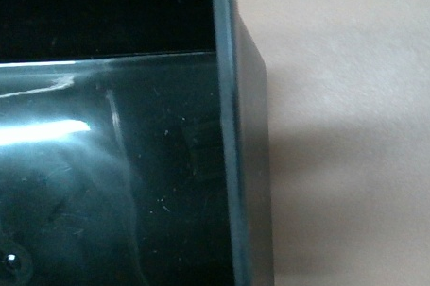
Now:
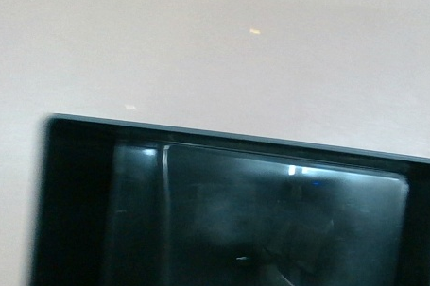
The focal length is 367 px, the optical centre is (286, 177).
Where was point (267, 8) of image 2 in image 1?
out of view
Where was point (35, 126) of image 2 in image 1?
out of view
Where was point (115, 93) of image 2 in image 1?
out of view
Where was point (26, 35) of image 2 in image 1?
out of view
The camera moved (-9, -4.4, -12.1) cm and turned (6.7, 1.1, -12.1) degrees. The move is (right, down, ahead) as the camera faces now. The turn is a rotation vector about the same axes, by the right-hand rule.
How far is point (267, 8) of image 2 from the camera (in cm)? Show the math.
Same point in image 1: out of view, so can't triangulate
Depth by eye ≈ 37.0 cm
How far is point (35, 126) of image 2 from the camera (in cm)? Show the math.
Same point in image 1: out of view, so can't triangulate
Depth by eye ≈ 39.6 cm
